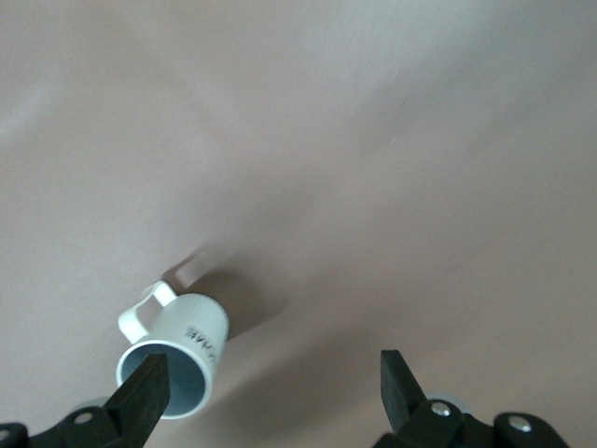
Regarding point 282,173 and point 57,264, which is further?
point 57,264

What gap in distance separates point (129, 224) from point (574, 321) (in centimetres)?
49.4

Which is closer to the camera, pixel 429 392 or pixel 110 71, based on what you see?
pixel 110 71

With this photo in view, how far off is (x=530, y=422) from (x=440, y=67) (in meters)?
0.31

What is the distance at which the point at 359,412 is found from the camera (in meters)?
0.44

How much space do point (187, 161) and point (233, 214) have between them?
68 millimetres

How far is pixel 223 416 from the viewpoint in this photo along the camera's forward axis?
0.44m

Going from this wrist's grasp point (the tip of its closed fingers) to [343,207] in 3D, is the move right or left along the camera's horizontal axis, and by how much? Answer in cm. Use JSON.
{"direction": "right", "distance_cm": 5.4}

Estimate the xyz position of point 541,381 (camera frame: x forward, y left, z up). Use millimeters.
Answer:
(423, -285, -184)

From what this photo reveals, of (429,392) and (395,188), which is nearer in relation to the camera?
(395,188)

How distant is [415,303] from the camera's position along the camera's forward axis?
397mm

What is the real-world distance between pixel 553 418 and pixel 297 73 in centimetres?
50.0

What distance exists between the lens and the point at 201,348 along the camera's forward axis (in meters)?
0.29

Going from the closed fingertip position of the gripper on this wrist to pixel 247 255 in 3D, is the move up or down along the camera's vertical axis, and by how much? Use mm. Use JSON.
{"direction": "up", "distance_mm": 29}

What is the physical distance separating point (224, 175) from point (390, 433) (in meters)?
0.30

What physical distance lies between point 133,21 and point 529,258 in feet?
1.48

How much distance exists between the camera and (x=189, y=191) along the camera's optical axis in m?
0.36

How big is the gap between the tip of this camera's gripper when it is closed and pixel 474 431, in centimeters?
8.7

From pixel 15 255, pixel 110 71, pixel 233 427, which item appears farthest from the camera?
pixel 233 427

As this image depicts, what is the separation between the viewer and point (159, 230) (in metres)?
0.37

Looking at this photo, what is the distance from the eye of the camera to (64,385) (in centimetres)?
43.4

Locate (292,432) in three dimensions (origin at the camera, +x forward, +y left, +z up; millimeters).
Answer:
(447, 10, -258)

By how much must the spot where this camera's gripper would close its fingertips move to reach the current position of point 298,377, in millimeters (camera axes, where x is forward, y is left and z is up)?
(258, -8, -119)

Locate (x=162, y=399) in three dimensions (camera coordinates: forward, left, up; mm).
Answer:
(143, 55, -70)

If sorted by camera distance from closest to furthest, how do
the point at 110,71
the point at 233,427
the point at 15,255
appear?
the point at 110,71 < the point at 15,255 < the point at 233,427

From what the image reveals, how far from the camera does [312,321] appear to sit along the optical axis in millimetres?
401

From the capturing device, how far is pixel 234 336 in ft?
1.34
